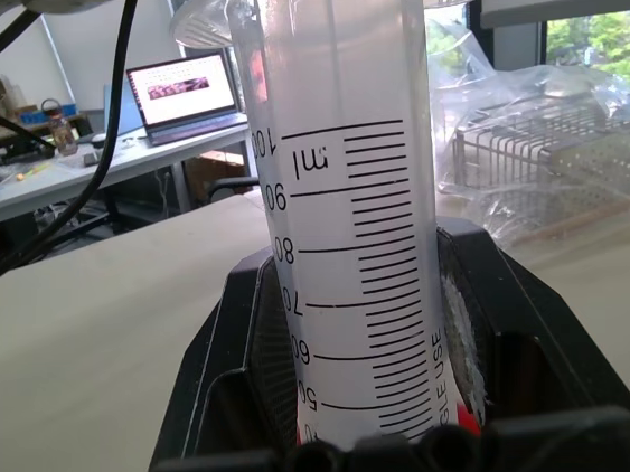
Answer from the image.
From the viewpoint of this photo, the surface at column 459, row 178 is 37.4 centimeters away.
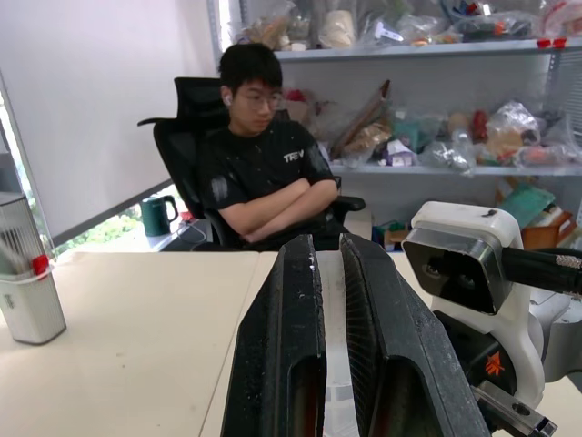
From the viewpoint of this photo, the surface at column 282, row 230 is 98.8 centimeters away.
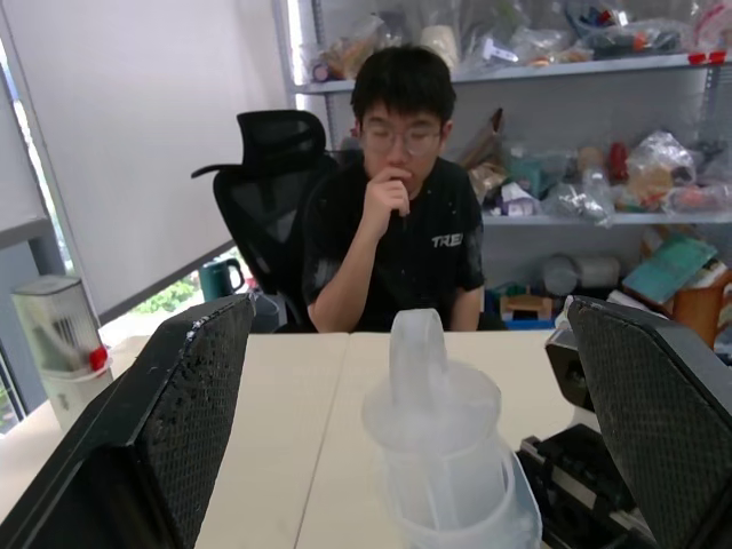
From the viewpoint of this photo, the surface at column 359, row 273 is 86.4 centimeters away.
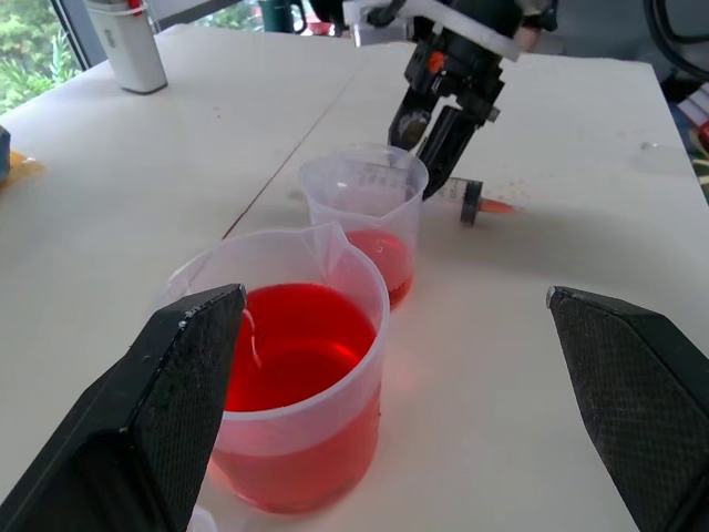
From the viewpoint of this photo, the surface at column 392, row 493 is 21.4 centimeters away.
